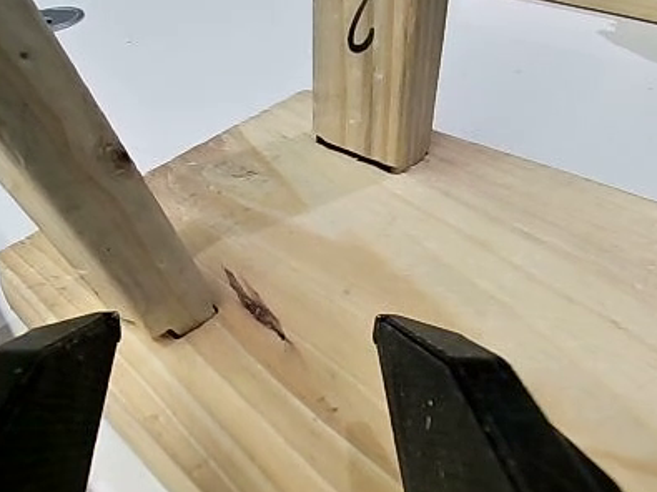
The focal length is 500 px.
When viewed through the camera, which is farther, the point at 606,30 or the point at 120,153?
the point at 606,30

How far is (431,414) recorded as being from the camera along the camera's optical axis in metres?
0.076

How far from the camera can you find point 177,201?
0.159 meters

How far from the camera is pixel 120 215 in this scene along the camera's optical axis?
102 millimetres

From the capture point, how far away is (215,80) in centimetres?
28.6

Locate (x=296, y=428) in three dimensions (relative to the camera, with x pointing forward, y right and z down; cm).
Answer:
(10.6, -0.7, 3.9)

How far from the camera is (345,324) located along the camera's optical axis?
4.98 inches

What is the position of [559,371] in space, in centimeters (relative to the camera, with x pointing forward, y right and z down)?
(11.9, 5.1, 2.8)

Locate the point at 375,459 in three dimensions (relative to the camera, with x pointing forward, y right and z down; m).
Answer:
(0.102, 0.009, 0.044)

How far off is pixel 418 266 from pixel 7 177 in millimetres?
101

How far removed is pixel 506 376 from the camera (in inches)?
2.81

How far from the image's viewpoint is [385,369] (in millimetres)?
99

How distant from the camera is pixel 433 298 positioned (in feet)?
0.436

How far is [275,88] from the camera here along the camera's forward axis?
27.5 cm

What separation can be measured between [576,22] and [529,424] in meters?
0.325

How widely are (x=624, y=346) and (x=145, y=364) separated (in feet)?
0.366

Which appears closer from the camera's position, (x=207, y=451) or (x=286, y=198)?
(x=207, y=451)

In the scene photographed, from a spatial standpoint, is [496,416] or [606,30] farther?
[606,30]

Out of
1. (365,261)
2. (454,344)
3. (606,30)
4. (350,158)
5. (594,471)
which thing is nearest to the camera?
(594,471)

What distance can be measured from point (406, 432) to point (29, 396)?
60mm

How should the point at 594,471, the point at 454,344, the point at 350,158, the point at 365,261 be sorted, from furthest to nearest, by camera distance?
the point at 350,158 → the point at 365,261 → the point at 454,344 → the point at 594,471

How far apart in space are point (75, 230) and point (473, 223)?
0.353 feet

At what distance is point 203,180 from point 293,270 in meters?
0.052
